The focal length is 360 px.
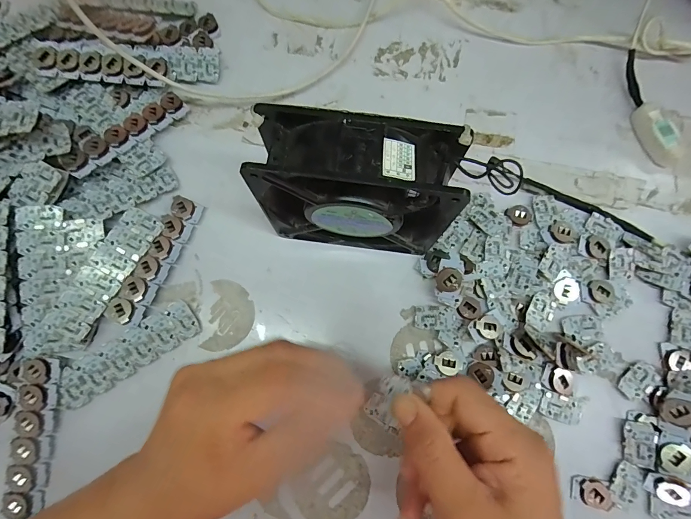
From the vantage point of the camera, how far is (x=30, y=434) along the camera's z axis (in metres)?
0.254

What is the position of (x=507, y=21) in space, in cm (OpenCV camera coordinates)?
(15.6, -22.9, 34.5)

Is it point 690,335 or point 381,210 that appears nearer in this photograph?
point 381,210

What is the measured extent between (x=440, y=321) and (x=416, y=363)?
0.036m

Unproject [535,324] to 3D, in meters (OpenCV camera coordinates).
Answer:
(0.140, 0.048, 0.263)

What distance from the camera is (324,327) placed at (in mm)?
279

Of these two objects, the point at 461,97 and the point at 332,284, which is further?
the point at 461,97

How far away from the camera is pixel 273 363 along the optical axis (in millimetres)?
173

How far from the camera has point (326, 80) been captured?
1.081ft

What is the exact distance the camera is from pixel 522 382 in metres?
0.258

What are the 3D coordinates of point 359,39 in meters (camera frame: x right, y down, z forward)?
(0.013, -0.207, 0.337)

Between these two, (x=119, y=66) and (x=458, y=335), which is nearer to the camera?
(x=458, y=335)

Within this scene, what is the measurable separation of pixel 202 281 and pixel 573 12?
1.402 feet

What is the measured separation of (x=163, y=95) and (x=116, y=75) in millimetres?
40

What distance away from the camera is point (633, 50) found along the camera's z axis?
1.041 ft

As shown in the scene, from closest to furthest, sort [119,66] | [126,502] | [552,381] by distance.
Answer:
[126,502] < [552,381] < [119,66]

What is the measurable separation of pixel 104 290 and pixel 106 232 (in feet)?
0.147

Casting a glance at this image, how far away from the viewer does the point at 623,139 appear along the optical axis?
0.315 metres

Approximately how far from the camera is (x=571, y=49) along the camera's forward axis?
0.336 m

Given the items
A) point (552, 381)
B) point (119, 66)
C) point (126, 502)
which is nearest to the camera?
point (126, 502)

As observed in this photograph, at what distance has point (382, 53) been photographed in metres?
0.339

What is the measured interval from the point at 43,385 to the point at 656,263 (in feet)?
1.530

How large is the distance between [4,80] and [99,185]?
5.03 inches
